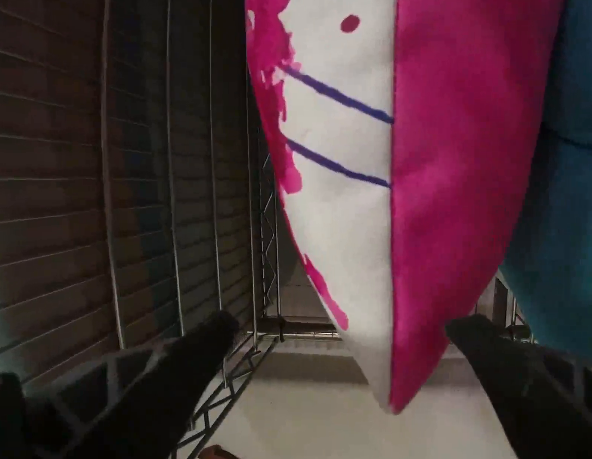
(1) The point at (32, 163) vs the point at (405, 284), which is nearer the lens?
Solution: point at (405, 284)
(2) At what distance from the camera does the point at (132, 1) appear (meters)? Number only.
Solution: 0.247
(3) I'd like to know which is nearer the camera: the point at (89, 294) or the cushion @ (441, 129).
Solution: cushion @ (441, 129)
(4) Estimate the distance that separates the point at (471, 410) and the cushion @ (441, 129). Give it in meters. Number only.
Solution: 0.595
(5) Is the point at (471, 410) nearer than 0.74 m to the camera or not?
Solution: Yes
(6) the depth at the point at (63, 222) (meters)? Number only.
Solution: 0.202
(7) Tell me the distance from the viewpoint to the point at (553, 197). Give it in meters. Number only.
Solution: 0.184
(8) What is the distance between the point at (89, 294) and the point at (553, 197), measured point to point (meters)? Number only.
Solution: 0.279
